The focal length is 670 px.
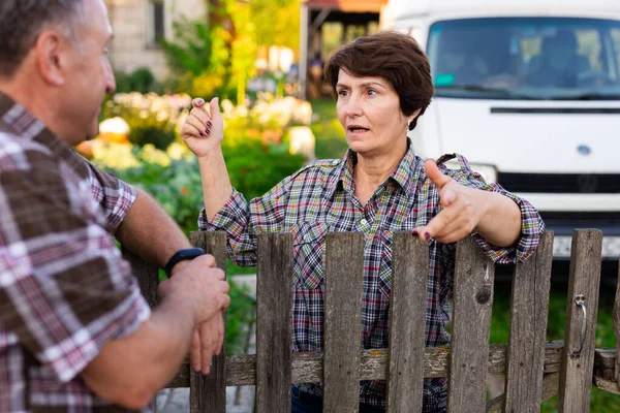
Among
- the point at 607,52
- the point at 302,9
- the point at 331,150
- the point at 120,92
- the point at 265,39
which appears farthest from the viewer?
the point at 265,39

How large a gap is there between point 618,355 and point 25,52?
194cm

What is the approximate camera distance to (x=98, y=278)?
1.09 m

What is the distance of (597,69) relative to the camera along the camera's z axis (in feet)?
18.0

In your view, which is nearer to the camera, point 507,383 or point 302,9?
point 507,383

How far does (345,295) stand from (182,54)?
1511 cm

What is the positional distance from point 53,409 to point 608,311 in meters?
4.68

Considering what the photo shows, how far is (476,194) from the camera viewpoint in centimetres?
176

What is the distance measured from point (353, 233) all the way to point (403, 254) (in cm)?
17

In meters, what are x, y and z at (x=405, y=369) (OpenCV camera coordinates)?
(0.29, 0.49, 2.02)

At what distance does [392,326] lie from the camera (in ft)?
6.51

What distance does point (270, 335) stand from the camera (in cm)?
195

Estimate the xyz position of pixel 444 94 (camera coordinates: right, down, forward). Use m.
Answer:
(1.05, -0.87, 5.21)

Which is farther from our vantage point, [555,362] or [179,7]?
[179,7]

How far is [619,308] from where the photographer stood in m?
2.20

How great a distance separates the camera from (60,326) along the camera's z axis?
106 centimetres

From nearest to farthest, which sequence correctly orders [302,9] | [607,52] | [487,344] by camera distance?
[487,344], [607,52], [302,9]

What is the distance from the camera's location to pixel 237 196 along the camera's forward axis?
2146mm

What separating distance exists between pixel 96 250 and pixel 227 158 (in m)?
6.77

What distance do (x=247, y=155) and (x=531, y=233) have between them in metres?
6.12

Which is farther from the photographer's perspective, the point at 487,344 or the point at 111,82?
the point at 487,344

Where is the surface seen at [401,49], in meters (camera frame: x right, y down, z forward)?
(0.30, -0.51, 2.17)

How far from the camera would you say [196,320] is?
1350 millimetres
